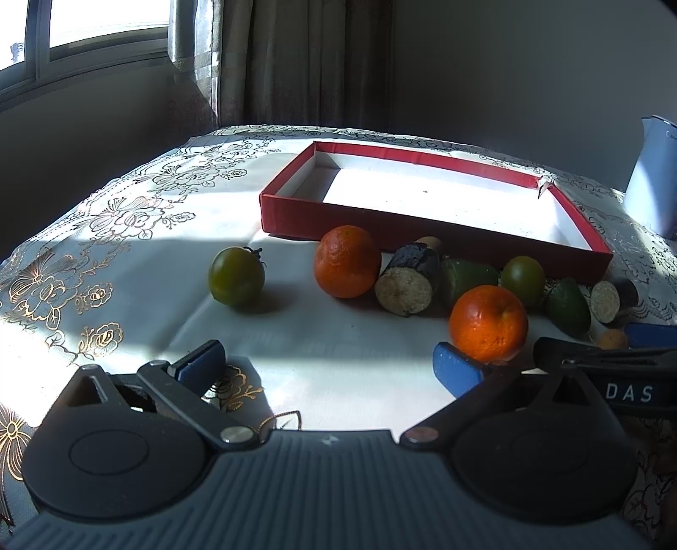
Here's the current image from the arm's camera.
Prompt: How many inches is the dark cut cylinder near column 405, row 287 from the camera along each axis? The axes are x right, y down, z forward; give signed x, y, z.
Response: (1.6, 0.4, 6.8)

